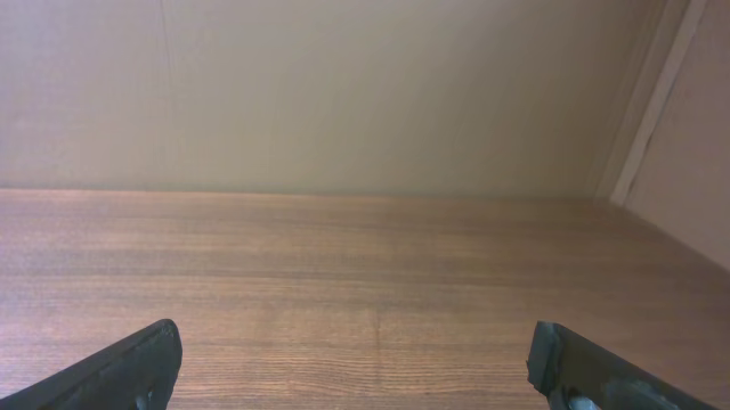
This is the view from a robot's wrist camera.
What is the distance between the camera and the point at (471, 172)? Use inches. -> The camera sees the point at (471, 172) at a depth of 25.5 in.
What's the camera's distance to the point at (111, 319)? Use inches. -> The point at (111, 319) has a depth from the camera of 13.5 in.
Tell me the distance from the viewpoint to the point at (480, 261). Use inches. -> Seen from the camera, the point at (480, 261) lies at a depth of 18.4 in.
If you measured from the camera, would the point at (418, 321) or the point at (227, 104) be closer? -> Of the point at (418, 321) and the point at (227, 104), nearest the camera position is the point at (418, 321).
